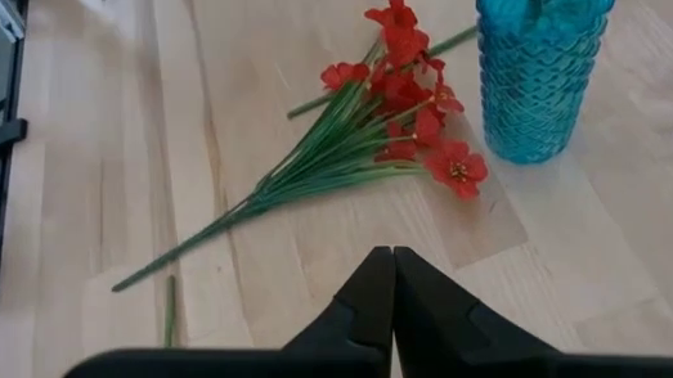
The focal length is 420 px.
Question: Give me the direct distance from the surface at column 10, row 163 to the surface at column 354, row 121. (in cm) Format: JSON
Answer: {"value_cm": 37.5}

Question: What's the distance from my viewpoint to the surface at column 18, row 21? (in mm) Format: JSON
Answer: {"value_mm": 528}

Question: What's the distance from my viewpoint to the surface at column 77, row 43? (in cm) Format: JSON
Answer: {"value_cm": 48.1}

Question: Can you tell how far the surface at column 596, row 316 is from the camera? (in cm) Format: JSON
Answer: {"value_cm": 21.6}

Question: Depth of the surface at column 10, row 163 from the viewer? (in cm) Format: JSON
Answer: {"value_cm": 43.8}

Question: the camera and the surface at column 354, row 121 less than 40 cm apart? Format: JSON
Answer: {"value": true}

